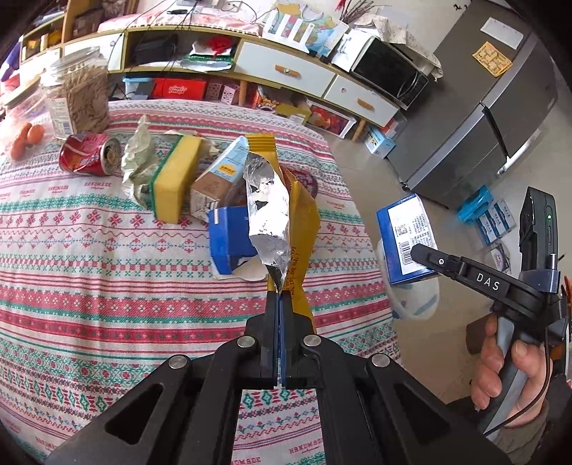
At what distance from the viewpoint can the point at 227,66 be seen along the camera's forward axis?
2.342 feet

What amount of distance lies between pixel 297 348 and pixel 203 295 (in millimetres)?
146

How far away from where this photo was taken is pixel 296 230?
4.71 inches

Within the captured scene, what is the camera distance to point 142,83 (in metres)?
0.649

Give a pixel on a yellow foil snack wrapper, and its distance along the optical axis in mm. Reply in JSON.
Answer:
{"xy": [275, 210], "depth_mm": 104}

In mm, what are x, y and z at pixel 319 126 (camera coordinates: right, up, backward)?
(237, 689, -1167)

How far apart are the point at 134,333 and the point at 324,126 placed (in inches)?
52.72

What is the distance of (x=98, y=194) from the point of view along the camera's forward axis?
0.192 metres

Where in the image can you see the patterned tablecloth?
(89, 268)

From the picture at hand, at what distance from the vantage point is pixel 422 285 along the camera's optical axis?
1.353ft

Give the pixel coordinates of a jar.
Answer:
[78, 96]

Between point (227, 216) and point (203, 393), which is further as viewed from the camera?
point (227, 216)

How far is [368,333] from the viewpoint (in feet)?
0.817

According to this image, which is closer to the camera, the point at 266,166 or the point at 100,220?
the point at 266,166

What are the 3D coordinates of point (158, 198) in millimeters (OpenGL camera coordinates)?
(-118, 41, -187)

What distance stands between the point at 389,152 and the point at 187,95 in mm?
1338

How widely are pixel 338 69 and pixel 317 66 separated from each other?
12.5cm

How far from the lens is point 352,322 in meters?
0.247

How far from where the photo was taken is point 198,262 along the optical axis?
0.213 m

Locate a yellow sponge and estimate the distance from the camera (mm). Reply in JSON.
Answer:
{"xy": [177, 178], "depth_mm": 184}

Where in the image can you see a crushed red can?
[89,157]

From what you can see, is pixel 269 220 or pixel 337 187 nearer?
pixel 269 220
